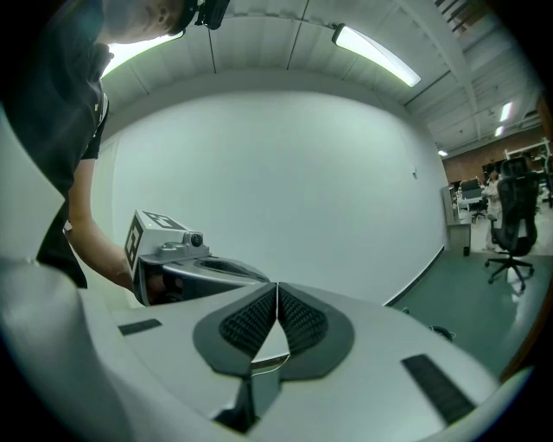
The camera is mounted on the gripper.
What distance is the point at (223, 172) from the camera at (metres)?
0.731 meters.

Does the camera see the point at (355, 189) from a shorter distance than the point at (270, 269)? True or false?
False.

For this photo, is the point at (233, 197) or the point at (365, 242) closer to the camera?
The point at (233, 197).

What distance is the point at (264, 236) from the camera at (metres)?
0.744 meters.

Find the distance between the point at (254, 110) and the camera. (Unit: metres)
0.785 meters.

